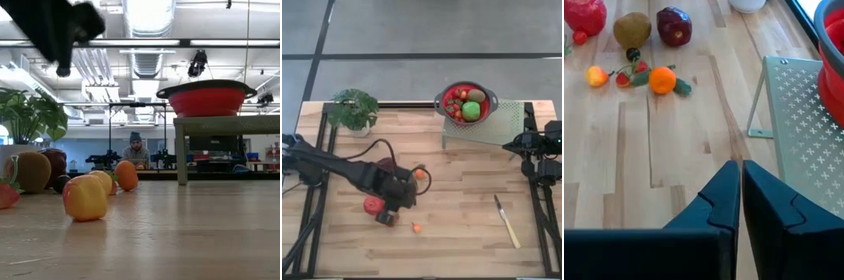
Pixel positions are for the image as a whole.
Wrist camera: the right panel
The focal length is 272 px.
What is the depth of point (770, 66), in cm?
31.0
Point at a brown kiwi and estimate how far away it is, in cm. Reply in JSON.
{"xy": [632, 29], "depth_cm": 47.7}
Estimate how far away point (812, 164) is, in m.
0.233
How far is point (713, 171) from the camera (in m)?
0.372
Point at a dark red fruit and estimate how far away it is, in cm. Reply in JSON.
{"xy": [674, 24], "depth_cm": 48.6}
